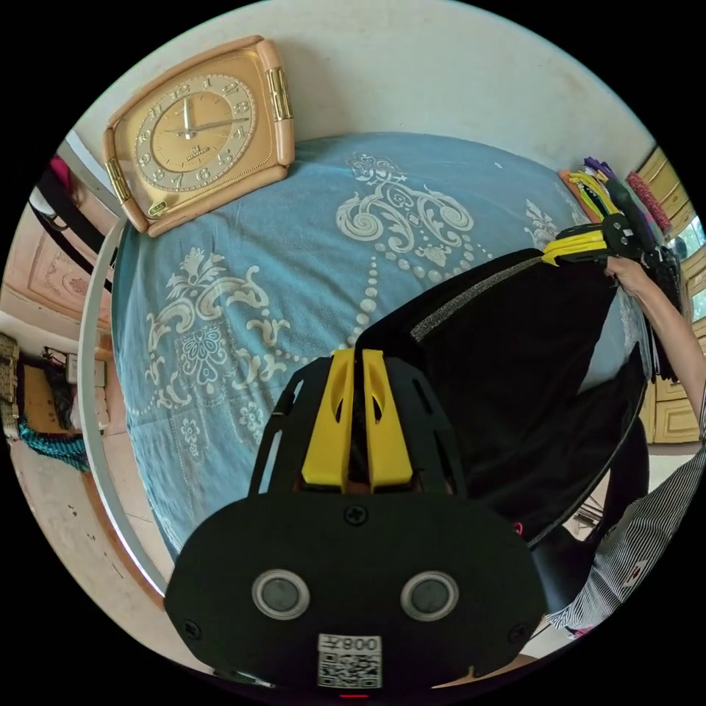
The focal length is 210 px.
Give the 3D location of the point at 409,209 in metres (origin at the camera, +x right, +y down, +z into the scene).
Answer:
(0.112, -0.309, 0.358)

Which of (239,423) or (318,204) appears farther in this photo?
(318,204)

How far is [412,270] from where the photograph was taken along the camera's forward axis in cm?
33.8

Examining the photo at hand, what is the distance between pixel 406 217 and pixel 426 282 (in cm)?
15.6

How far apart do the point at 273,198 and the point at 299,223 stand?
116mm

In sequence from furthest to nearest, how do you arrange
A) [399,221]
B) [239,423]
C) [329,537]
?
[399,221], [239,423], [329,537]

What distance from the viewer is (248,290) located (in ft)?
1.066

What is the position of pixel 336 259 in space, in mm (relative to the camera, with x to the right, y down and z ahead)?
(-33, -172, 337)

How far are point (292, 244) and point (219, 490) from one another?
464mm

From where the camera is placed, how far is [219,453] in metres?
0.282

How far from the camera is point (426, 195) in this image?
1.200 feet

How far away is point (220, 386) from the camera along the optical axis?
0.300 m

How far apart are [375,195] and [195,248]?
1.350ft

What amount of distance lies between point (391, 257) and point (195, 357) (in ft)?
1.298

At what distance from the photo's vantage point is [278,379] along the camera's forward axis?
0.999 ft

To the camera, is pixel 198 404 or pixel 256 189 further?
pixel 256 189

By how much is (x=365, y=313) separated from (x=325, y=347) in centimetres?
8.3

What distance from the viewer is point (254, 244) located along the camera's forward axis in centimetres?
33.8

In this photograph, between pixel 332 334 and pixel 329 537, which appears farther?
pixel 332 334

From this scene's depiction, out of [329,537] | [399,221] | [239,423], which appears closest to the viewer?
[329,537]

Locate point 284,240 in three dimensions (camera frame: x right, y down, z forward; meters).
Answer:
(-0.135, -0.221, 0.340)

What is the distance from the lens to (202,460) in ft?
0.909

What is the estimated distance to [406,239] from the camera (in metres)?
0.347
